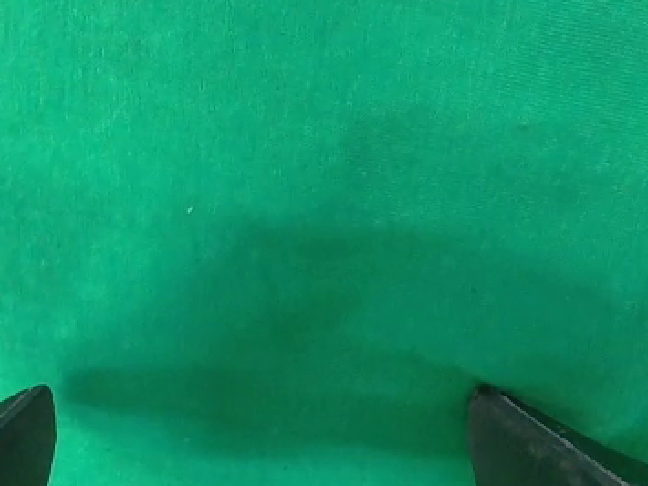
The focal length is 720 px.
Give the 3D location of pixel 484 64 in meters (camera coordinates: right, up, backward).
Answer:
(0.026, 0.029, -0.124)

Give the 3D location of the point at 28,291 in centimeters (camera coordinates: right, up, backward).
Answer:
(-6.1, -1.0, -14.4)

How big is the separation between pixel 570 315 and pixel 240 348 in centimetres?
6.4

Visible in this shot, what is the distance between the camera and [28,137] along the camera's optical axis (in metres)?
0.134

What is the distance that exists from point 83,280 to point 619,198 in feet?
0.332

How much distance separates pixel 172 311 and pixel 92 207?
0.026 meters

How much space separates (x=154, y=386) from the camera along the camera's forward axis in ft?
0.488

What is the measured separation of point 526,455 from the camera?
118mm

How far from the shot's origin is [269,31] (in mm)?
124

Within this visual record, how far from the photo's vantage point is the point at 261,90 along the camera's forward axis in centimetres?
12.7

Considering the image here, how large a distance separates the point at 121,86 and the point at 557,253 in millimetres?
83

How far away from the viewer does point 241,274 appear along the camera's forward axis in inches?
5.47

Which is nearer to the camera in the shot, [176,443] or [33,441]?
[33,441]

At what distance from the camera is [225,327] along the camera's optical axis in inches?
5.63

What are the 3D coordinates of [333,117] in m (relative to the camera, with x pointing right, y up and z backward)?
(0.001, 0.021, -0.128)

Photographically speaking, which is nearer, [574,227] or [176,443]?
[574,227]

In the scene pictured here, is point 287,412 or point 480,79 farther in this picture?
point 287,412

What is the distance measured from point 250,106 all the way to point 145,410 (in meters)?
0.069

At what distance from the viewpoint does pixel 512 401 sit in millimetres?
135

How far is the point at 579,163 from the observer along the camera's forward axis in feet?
0.418

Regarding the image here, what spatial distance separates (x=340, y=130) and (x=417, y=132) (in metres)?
0.013
